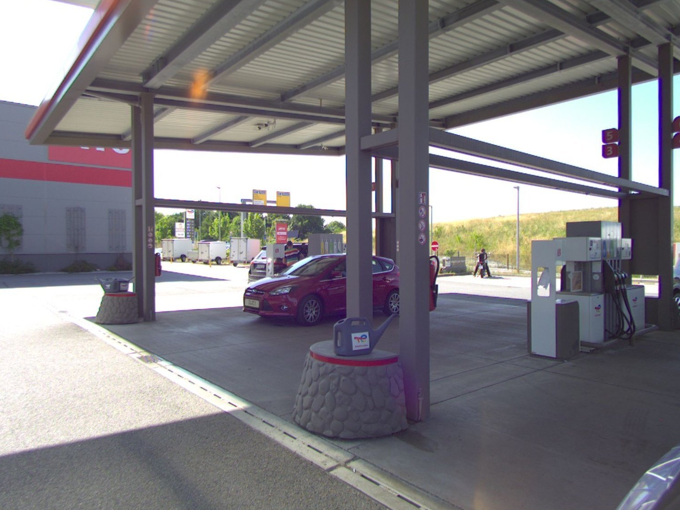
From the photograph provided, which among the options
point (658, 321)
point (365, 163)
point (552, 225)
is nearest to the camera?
point (365, 163)

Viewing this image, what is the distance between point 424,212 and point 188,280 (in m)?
19.0

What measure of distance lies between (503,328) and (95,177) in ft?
83.8

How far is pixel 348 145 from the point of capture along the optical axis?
181 inches

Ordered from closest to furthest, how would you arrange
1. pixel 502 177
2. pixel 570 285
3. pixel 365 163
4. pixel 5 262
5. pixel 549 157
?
1. pixel 365 163
2. pixel 549 157
3. pixel 502 177
4. pixel 570 285
5. pixel 5 262

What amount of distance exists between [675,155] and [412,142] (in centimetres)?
812

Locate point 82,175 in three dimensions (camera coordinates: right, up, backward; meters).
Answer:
(-15.48, 4.63, -25.72)

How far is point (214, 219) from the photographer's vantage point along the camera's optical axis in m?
49.9

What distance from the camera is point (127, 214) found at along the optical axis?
2750 cm

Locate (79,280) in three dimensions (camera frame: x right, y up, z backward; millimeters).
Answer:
(-12108, -1175, -19873)

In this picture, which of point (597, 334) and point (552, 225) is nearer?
point (597, 334)

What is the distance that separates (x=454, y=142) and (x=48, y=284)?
19150 millimetres

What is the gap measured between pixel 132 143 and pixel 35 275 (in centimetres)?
1855

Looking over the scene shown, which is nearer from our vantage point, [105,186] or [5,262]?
[5,262]

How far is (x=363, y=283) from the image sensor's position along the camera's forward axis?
14.8ft

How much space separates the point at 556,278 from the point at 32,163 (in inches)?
1074

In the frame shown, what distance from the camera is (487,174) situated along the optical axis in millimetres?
6341

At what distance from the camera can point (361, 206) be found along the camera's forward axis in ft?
14.8

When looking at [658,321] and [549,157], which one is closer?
[549,157]

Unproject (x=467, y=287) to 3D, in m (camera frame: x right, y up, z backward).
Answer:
(5.42, -1.35, -19.89)

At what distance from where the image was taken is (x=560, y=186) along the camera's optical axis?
7.85 m

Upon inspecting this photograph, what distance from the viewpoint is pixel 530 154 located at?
17.8 ft

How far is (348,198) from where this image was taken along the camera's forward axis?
4.57 m
